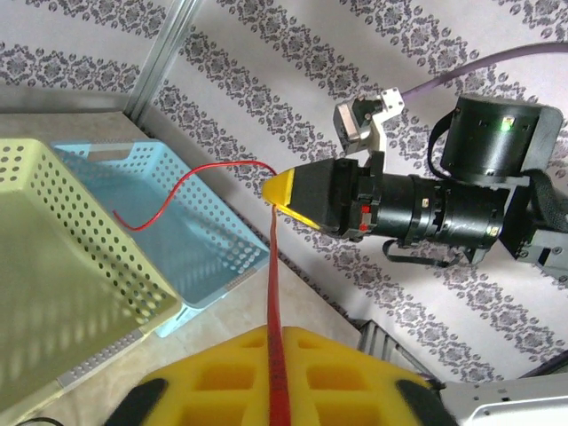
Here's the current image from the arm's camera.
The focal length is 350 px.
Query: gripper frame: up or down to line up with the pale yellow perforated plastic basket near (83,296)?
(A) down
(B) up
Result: A
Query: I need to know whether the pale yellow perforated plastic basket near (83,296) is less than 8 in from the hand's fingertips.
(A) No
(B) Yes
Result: A
